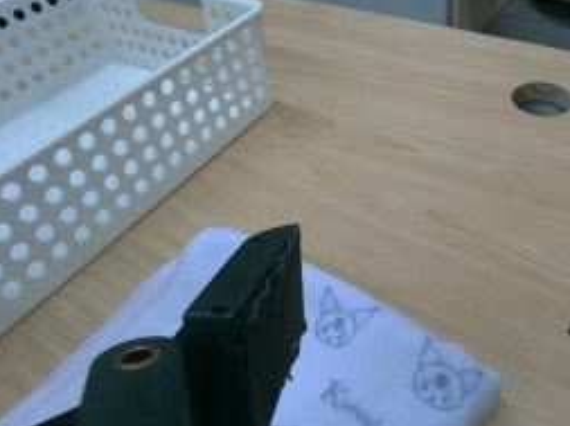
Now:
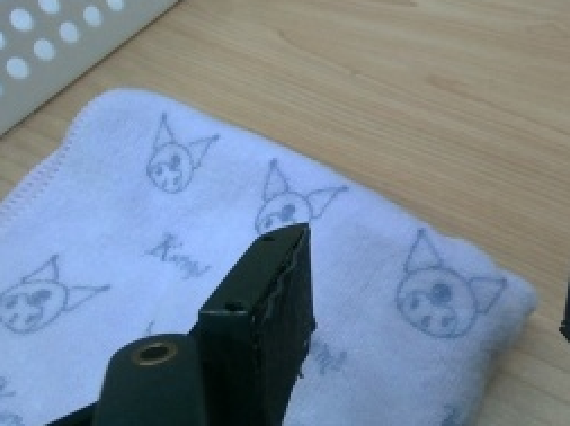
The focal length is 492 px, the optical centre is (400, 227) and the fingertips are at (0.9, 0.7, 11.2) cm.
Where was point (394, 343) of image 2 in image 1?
[412, 413]
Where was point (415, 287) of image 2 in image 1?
[425, 376]
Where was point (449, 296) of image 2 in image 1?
[447, 382]
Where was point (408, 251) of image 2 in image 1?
[420, 352]
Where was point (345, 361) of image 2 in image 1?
[381, 425]
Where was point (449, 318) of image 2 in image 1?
[447, 397]
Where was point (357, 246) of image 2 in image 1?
[387, 349]
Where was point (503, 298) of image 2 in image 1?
[481, 384]
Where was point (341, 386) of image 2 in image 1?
out of view
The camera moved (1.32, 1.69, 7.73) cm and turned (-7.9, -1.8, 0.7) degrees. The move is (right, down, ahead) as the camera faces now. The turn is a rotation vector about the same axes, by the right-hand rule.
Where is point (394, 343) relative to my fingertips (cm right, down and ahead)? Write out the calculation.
Same point in image 1: (412, 413)
Lens distortion: small
With the camera's turn undone = (412, 413) rotated by (7.9, 1.8, -0.7) degrees = (428, 339)
Shift in x = 428 - 394 = 34 px
Pixels from centre = 428 - 400 = 28 px
Depth = (focal length * move right - pixels from centre * move ahead) / shift = (492 * 1.32 - 28 * 7.73) / 34 = (649.44 - 216.44) / 34 = 433 / 34 = 12.7 cm
Right of the camera = (x - centre x) * depth / focal length = (394 - 400) * 12.7 / 492 = -0.2 cm
Down from the camera = (y - centre y) * depth / focal length = (343 - 227) * 12.7 / 492 = 3.0 cm
Offset = (right, down, depth) - fingertips = (-0.2, 3.0, 12.7) - (0.9, 0.7, 11.2) = (-1.1, 2.3, 1.5) cm
Would closing now pinch that exact spot? no
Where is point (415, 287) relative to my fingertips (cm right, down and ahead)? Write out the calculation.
Same point in image 1: (425, 376)
Lens distortion: small
With the camera's turn undone = (425, 376) rotated by (7.9, 1.8, -0.7) degrees = (441, 304)
Shift in x = 441 - 415 = 26 px
Pixels from centre = 441 - 400 = 41 px
Depth = (focal length * move right - pixels from centre * move ahead) / shift = (492 * 1.32 - 41 * 7.73) / 26 = (649.44 - 316.93) / 26 = 332.51 / 26 = 12.8 cm
Right of the camera = (x - centre x) * depth / focal length = (415 - 400) * 12.8 / 492 = 0.4 cm
Down from the camera = (y - centre y) * depth / focal length = (287 - 227) * 12.8 / 492 = 1.6 cm
Offset = (right, down, depth) - fingertips = (0.4, 1.6, 12.8) - (0.9, 0.7, 11.2) = (-0.5, 0.9, 1.6) cm
Would closing now pinch that exact spot? maybe
